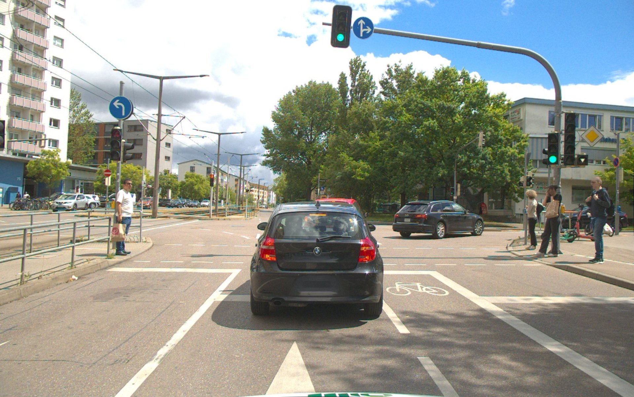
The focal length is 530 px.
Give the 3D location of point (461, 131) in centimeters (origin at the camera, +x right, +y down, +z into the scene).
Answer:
(1082, -469, 4134)

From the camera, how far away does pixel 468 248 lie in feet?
52.9

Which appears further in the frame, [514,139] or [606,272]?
[514,139]

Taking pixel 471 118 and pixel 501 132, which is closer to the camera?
pixel 471 118

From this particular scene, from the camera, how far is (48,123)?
74026mm

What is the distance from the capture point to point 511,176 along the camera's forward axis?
3979cm

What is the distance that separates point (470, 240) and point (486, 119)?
22830 millimetres

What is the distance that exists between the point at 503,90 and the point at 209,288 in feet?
127

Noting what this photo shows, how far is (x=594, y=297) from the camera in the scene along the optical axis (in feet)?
27.3

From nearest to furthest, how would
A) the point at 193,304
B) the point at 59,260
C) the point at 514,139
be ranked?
the point at 193,304, the point at 59,260, the point at 514,139

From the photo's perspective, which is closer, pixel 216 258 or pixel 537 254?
pixel 216 258

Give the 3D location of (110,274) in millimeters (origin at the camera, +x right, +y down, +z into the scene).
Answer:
(-4026, 1427, 10161)

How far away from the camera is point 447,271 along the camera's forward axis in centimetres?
1108

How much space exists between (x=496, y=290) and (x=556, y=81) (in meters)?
7.93

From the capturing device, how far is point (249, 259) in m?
12.8

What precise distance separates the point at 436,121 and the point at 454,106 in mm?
1749

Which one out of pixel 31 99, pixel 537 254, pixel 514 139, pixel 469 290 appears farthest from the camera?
pixel 31 99

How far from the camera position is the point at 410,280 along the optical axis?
987cm

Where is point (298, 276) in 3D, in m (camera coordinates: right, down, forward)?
(-0.28, 0.89, 6.11)

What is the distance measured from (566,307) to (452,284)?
7.19 ft

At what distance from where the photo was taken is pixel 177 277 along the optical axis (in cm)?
993

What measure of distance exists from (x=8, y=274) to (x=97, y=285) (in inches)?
83.1

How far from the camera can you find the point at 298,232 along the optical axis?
6.76m
